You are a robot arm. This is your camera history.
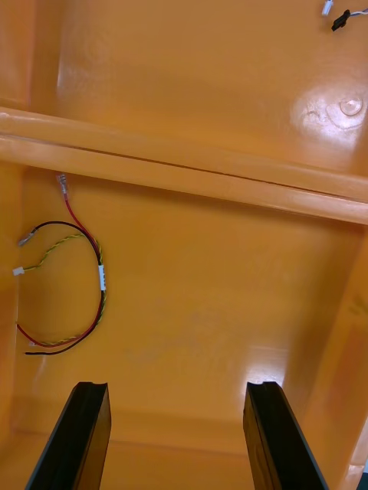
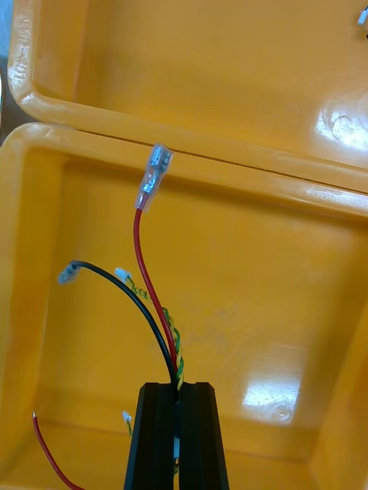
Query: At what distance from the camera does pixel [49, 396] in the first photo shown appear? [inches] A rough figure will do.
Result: Roughly 12 inches
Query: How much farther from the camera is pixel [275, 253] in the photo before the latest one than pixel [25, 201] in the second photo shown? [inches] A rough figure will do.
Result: 3 inches
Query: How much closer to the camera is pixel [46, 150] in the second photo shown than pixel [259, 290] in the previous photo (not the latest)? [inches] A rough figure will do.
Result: 3 inches
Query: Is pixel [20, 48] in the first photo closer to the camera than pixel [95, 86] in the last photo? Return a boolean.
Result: True
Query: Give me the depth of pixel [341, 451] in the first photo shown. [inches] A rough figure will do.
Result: Roughly 10 inches
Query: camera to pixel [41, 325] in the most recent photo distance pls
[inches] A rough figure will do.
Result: Roughly 11 inches
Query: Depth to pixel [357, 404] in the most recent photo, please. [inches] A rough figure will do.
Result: Roughly 11 inches
